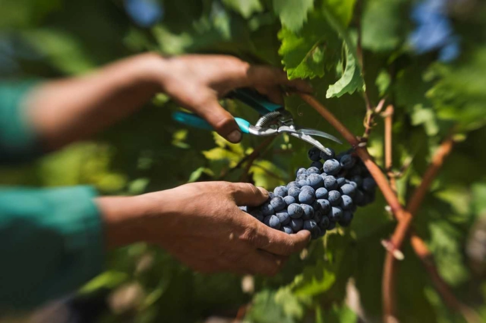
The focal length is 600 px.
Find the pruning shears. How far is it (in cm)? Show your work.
Position in the image: (265, 122)
Endpoints: (175, 112), (341, 142)
Span in pixels = sqrt((341 - 175)**2 + (142 - 112)**2) = 169 px
Physical span ~ 18.3 cm
Distance = focal length * physical span / span in pixels = 600 * 18.3 / 169 = 65.0 cm
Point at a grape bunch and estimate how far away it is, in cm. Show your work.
Position in the image: (318, 195)
Endpoints: (259, 220), (367, 172)
Span in pixels = sqrt((367 - 259)**2 + (220 - 172)**2) = 118 px
Physical span ~ 12.1 cm
Distance = focal length * physical span / span in pixels = 600 * 12.1 / 118 = 61.5 cm
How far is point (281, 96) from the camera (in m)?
0.674
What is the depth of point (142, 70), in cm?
69.0
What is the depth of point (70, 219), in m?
0.474
